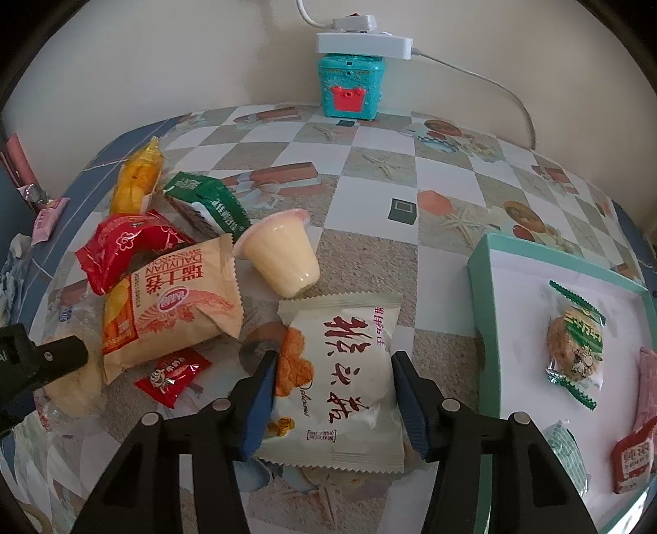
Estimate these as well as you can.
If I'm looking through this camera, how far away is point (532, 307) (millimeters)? 136mm
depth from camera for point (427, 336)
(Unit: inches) 5.2in
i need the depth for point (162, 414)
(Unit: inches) 4.2in
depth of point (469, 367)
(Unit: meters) 0.122m
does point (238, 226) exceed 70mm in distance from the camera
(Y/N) Y
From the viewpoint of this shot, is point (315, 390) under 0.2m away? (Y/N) Y
